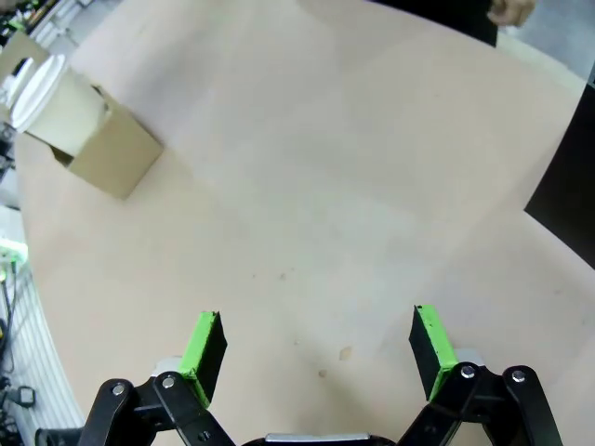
the point at 126,60 distance to camera: 52.0 cm
the point at 108,269 depth value: 35.2 cm
the point at 23,265 camera distance: 66.3 cm
the point at 44,347 camera depth: 57.1 cm
dist the point at 126,60 to the point at 153,236: 40.3 cm
the point at 88,199 z distance from camera: 41.2 cm
